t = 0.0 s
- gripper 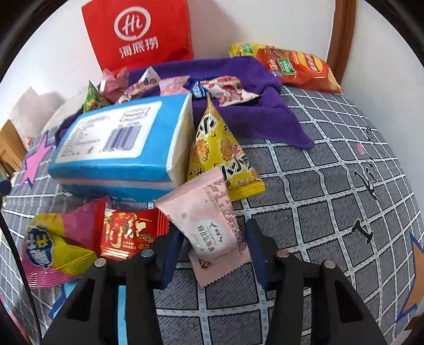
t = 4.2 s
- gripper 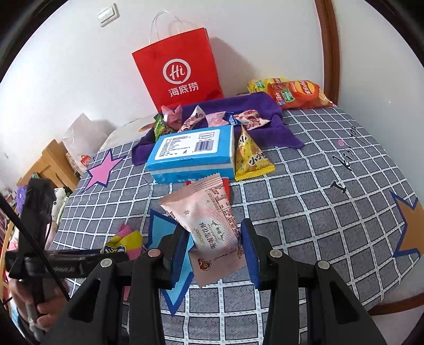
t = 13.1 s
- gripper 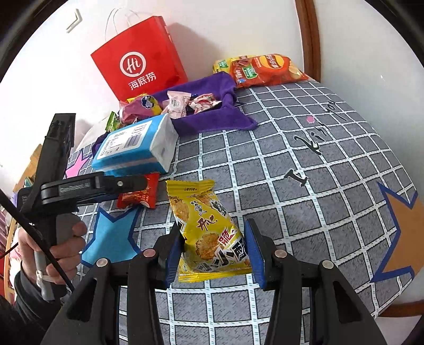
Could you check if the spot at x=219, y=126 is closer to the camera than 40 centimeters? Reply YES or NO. YES
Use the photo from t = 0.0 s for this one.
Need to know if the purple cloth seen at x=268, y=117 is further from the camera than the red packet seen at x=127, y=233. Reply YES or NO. YES
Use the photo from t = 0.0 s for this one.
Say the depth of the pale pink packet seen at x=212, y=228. 10.3 centimeters
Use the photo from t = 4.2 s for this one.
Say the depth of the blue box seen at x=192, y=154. 25.6 centimeters
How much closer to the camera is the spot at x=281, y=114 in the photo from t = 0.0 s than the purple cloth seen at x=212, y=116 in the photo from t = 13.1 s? 10.4 centimeters
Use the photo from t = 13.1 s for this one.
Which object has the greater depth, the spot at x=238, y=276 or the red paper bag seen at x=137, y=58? the red paper bag seen at x=137, y=58
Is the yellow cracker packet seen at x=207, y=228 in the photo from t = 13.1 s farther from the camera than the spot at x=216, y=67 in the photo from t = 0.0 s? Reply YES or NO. NO
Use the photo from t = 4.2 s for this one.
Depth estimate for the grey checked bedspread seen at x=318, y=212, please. 19.5 centimeters
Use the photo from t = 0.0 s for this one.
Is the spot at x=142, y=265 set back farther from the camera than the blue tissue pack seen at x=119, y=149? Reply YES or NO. NO
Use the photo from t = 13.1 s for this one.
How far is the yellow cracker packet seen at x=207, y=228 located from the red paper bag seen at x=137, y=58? 48.3 centimeters
